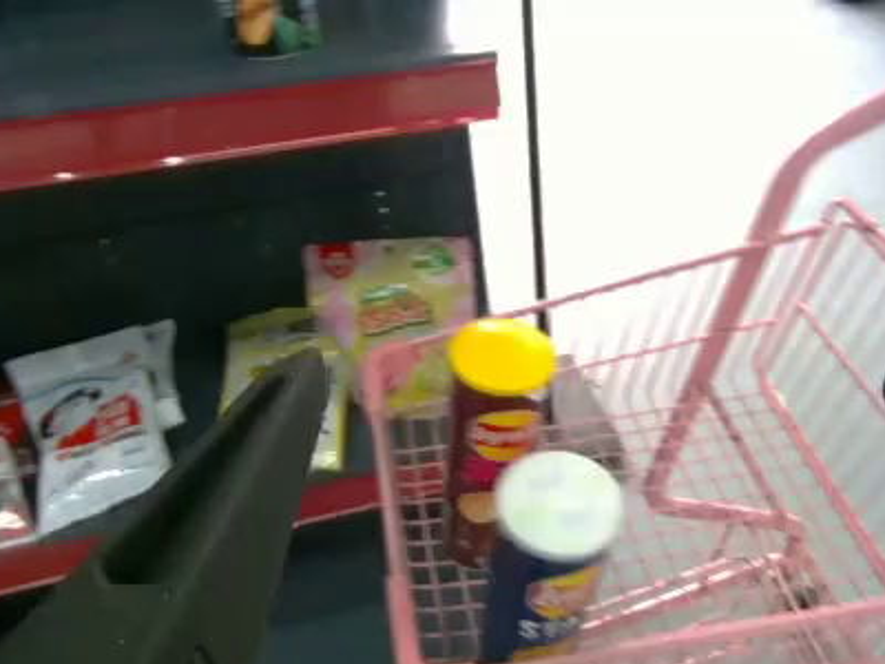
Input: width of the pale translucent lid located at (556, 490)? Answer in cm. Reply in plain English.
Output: A grasp on the pale translucent lid located at (556, 490) requires a jaw opening of about 6.4 cm.
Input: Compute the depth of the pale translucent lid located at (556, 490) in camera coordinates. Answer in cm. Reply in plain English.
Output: Relative to the camera, the pale translucent lid located at (556, 490) sits at a depth of 37.5 cm.
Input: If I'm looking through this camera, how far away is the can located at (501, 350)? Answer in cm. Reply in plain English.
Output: Seen from the camera, the can located at (501, 350) lies at a depth of 45.0 cm.
